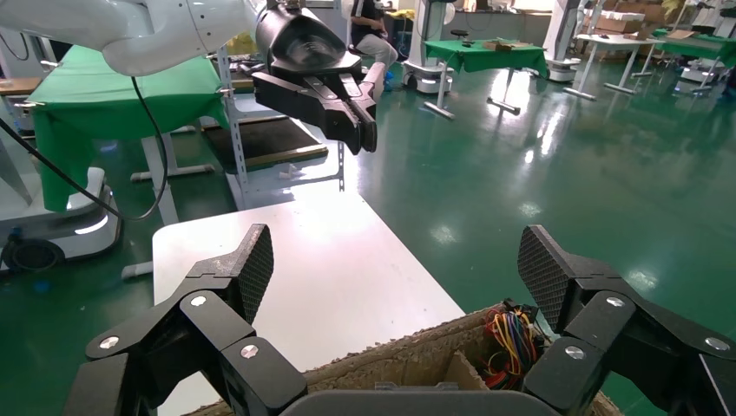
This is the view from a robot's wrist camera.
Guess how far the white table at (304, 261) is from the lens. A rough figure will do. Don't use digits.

Eight hundred forty-six millimetres.

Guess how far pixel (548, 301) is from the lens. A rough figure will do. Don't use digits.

One hundred twenty-four millimetres.

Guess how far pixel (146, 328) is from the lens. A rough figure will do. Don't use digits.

Eighty-nine millimetres.

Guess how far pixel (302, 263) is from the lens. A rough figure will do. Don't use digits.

Eight hundred thirty-nine millimetres.

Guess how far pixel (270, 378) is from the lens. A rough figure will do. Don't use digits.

Seventy-three millimetres.

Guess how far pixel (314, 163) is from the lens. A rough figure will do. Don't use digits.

One thousand seven hundred seventy-eight millimetres.

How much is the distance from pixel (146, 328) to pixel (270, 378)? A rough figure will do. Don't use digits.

Thirty-eight millimetres.

